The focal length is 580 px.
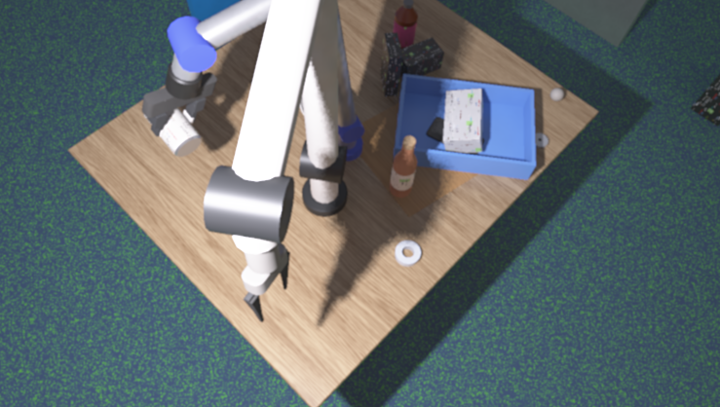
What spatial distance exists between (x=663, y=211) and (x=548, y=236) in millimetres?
536

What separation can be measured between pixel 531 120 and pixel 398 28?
0.485 meters

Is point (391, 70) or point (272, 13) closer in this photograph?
point (272, 13)

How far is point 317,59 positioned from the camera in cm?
101.0

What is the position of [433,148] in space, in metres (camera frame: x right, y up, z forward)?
(0.209, 0.158, 1.642)

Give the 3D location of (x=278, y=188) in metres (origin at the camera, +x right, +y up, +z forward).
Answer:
(-0.106, 0.020, 0.756)

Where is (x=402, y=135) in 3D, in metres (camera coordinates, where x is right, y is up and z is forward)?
(0.124, 0.195, 1.658)

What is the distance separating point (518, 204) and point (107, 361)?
1.705m

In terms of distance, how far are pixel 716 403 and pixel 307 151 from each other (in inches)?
71.16

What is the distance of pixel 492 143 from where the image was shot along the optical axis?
165.7 centimetres

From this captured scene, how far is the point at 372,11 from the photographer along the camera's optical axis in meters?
1.887

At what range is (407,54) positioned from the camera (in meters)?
1.711

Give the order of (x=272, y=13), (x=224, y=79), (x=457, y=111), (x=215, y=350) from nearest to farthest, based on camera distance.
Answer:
(x=272, y=13), (x=457, y=111), (x=224, y=79), (x=215, y=350)

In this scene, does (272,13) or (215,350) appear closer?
(272,13)

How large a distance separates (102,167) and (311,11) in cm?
102.2

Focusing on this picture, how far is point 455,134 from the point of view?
1579mm

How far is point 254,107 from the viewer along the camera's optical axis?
30.53 inches

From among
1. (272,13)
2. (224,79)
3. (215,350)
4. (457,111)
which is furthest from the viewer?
(215,350)

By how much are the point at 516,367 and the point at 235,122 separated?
4.387ft

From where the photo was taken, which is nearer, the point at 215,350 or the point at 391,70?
the point at 391,70

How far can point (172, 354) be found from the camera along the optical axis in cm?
210.8

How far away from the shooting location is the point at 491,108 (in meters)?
1.715

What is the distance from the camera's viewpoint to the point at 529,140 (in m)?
1.601
